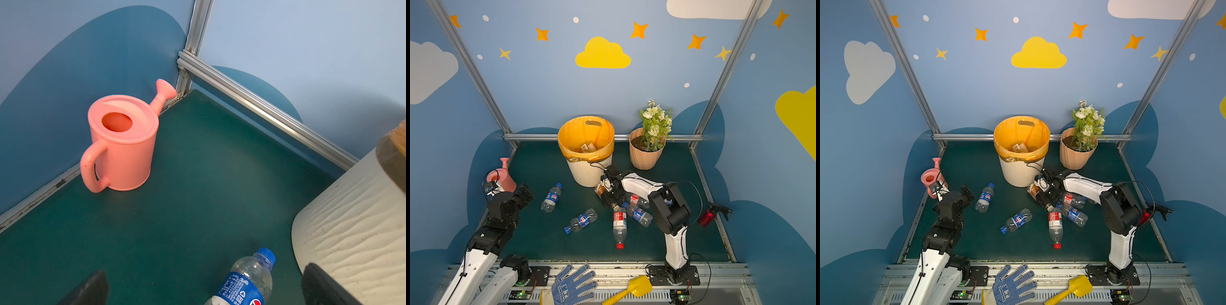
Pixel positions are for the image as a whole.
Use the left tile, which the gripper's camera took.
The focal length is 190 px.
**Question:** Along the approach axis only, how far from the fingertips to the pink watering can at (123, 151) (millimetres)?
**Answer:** The approach depth from the fingertips to the pink watering can at (123, 151) is about 185 mm.

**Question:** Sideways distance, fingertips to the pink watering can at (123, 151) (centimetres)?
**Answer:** Taken left-right from the claw, the pink watering can at (123, 151) is located 10.3 cm left.

